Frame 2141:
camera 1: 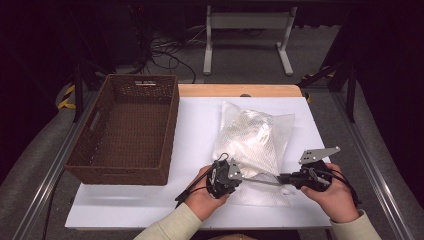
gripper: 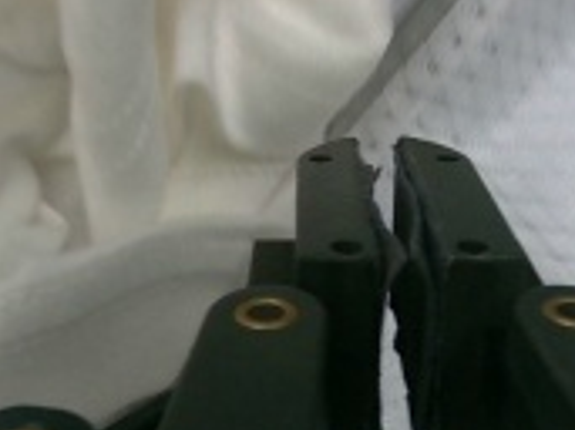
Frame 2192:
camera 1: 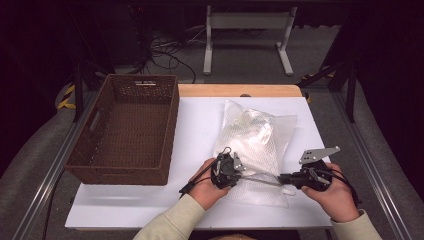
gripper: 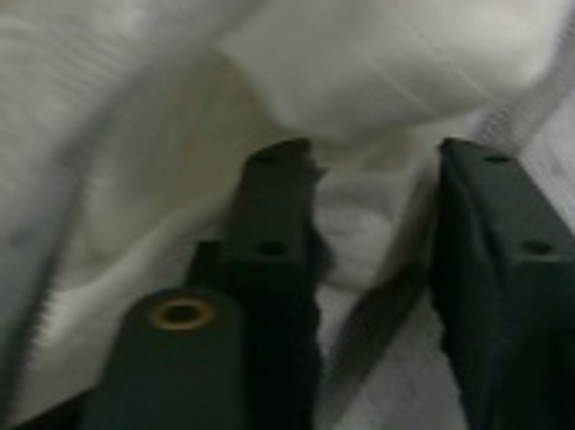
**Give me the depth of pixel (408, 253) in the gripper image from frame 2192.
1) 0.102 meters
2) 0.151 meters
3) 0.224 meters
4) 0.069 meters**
1) 0.102 meters

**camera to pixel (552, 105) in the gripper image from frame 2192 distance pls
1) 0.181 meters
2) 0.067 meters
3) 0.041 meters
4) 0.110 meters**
4) 0.110 meters

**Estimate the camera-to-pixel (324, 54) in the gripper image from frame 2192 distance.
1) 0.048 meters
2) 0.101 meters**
2) 0.101 meters

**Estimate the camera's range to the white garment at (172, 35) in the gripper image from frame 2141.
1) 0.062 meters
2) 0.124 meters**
2) 0.124 meters

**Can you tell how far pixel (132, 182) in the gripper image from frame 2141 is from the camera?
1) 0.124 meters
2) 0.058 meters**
1) 0.124 meters

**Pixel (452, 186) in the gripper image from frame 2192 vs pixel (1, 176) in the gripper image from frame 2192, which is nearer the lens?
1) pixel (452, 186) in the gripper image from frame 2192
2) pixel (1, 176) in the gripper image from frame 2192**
1) pixel (452, 186) in the gripper image from frame 2192

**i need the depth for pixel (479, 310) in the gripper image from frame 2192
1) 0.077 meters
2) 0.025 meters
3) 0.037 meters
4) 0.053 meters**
1) 0.077 meters

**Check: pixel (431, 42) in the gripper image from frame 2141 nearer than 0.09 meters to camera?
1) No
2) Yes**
1) No

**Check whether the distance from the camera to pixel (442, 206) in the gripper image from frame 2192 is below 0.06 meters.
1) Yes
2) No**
2) No

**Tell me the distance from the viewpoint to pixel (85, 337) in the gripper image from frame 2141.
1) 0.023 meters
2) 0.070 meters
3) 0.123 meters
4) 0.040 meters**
3) 0.123 meters

